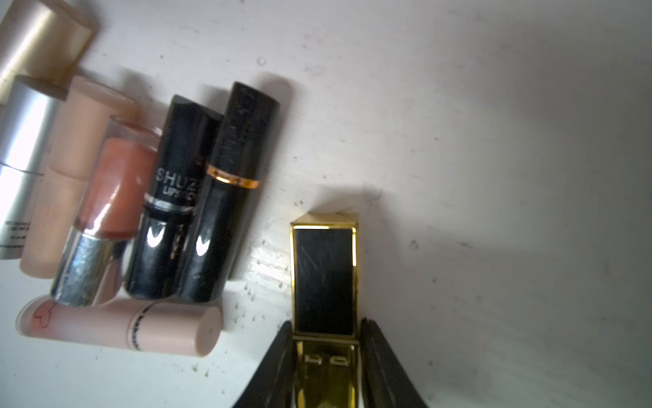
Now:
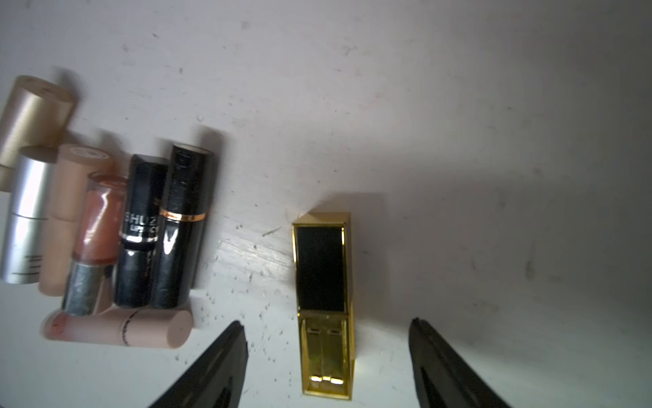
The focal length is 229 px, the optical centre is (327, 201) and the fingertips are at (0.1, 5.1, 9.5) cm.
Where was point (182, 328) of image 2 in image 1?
[212, 330]
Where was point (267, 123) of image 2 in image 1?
[352, 72]
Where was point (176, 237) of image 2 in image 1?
[222, 208]
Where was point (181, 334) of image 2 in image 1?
[210, 337]
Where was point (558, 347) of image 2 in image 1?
out of view
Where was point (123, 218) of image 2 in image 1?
[152, 177]
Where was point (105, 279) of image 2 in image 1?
[113, 260]
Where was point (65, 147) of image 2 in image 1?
[80, 79]
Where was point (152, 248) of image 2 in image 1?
[187, 221]
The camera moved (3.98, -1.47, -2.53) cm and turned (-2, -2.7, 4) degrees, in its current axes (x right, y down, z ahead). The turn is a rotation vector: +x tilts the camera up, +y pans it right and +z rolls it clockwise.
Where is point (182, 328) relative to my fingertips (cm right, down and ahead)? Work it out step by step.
Same point in image 1: (212, 330)
Lens distortion: small
Without the rotation = (212, 330) rotated by (2, 2.7, -4) degrees = (236, 324)
Parallax in x = 236 - 182 = 54 px
Pixels from centre = 236 - 327 = -91 px
Depth = (focal length × move right - pixels from centre × move ahead) / parallax = (229 × 3.98 - (-91) × (-2.53)) / 54 = (911.42 - 230.23) / 54 = 681.19 / 54 = 12.6 cm
Right of the camera ≈ -8.0 cm
Down from the camera ≈ 6.5 cm
Offset = (right, down, depth) - fingertips = (-8.0, 6.5, 12.6) - (0.1, 5.1, 9.5) = (-8.1, 1.4, 3.1) cm
Is that point where the fingertips would close? no
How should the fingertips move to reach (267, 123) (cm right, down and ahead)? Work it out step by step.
Same point in image 1: (352, 72)
Lens distortion: small
Without the rotation = (352, 72) rotated by (2, 2.7, -4) degrees = (354, 59)
Parallax in x = 354 - 267 = 87 px
Pixels from centre = 354 - 327 = 27 px
Depth = (focal length × move right - pixels from centre × move ahead) / parallax = (229 × 3.98 - 27 × (-2.53)) / 87 = (911.42 - (-68.31)) / 87 = 979.73 / 87 = 11.3 cm
Right of the camera ≈ -3.0 cm
Down from the camera ≈ -3.6 cm
Offset = (right, down, depth) - fingertips = (-3.0, -3.6, 11.3) - (0.1, 5.1, 9.5) = (-3.1, -8.7, 1.8) cm
Is that point where the fingertips would close? no
